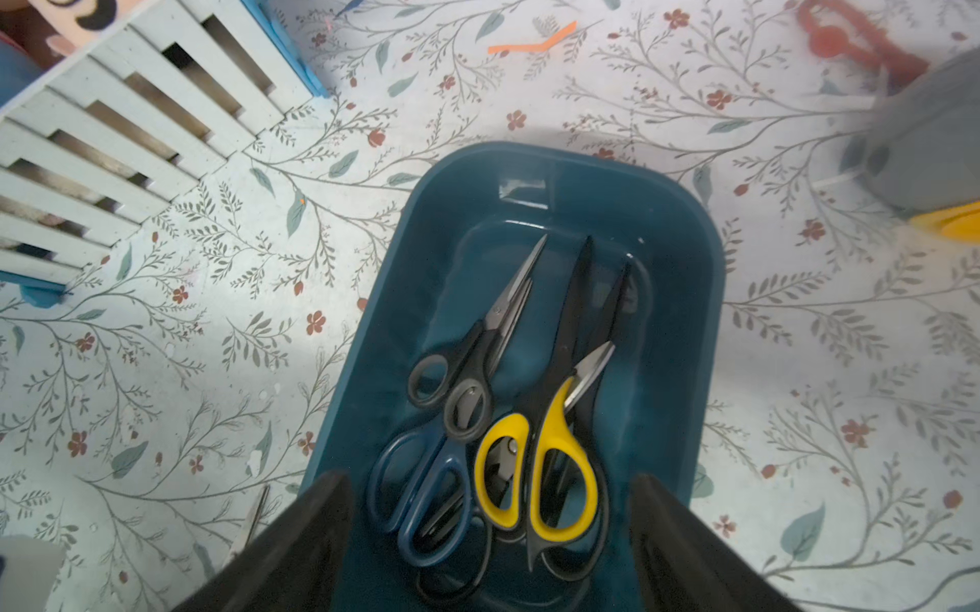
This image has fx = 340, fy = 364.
A grasp on the scissors at (444, 457) requires a jaw opening of about 64 millimeters.
Relative to the camera, the dark teal storage box sits at a depth of 231 millimeters.
